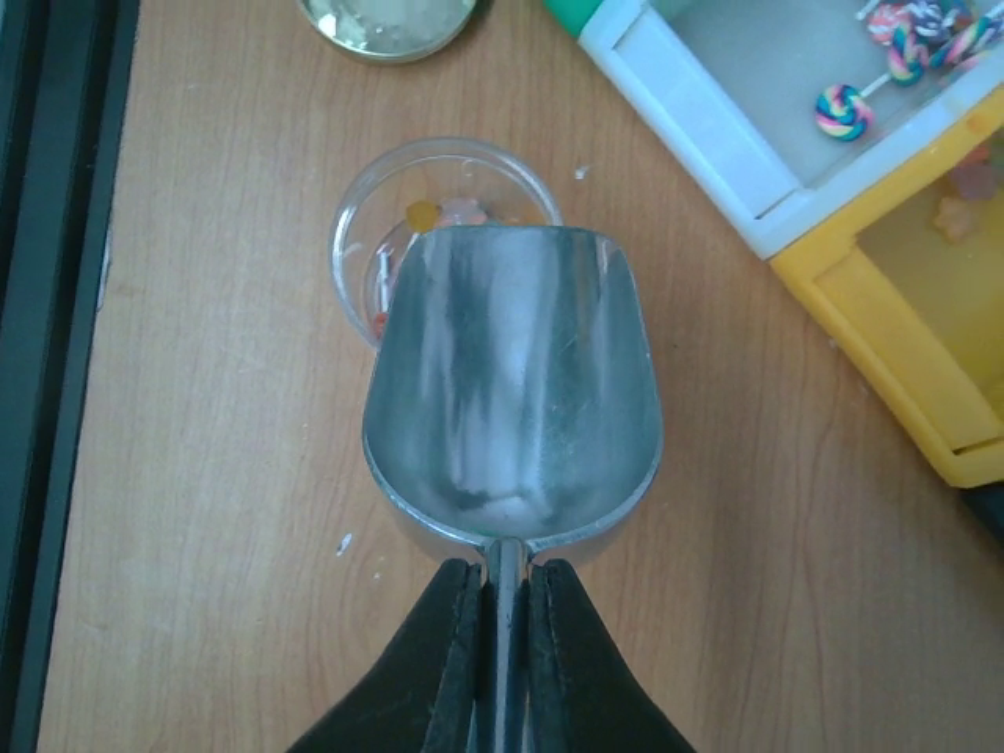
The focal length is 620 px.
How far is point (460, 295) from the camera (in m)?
0.141
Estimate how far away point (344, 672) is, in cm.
25.7
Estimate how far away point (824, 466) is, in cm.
27.2
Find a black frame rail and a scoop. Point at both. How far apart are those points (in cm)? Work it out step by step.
Black frame rail: pixel (65, 47), depth ≈ 27.2 cm
Scoop: pixel (513, 414), depth ≈ 12.2 cm
Difference in the image plane ≈ 25.1 cm
Depth difference = 27.2 - 12.2 = 15.0 cm
Distance = √(difference in the image plane² + depth difference²) = √(25.1² + 15.0²) = 29.2 cm
